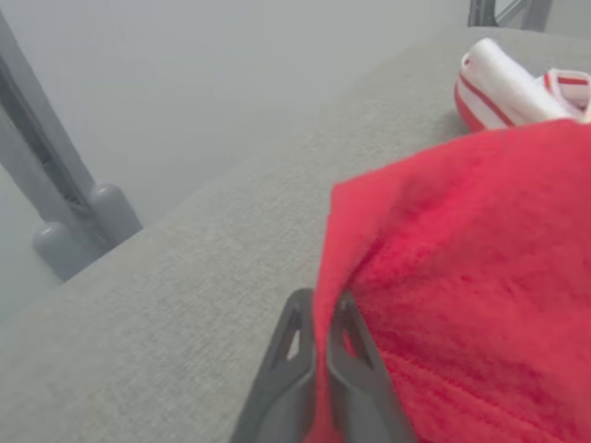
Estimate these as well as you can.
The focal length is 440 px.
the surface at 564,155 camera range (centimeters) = 11.2
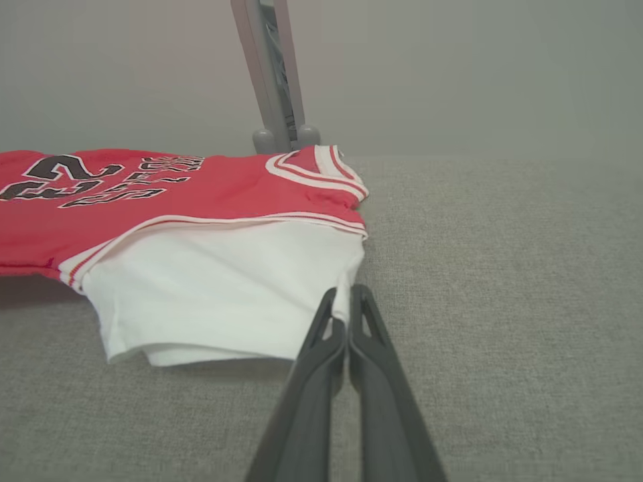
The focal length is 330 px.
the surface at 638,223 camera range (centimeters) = 21.5
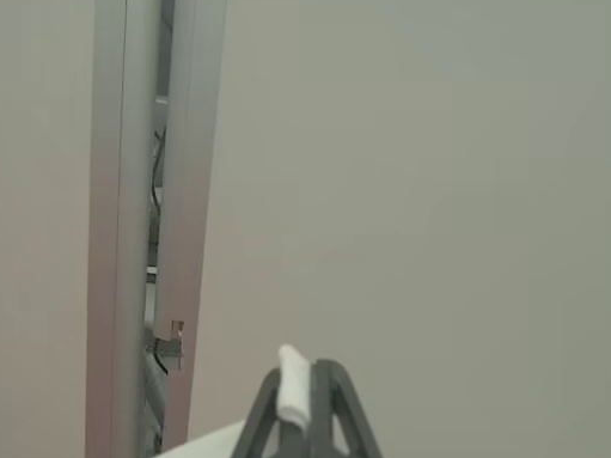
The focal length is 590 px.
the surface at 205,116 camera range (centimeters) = 37.6
